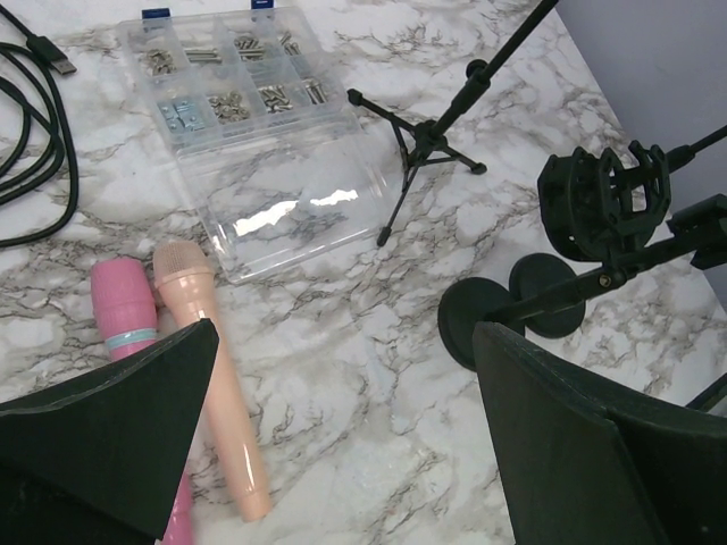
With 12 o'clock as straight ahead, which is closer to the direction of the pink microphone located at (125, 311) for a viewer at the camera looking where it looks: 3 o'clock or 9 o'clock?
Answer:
9 o'clock
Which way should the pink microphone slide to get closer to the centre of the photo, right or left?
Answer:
right
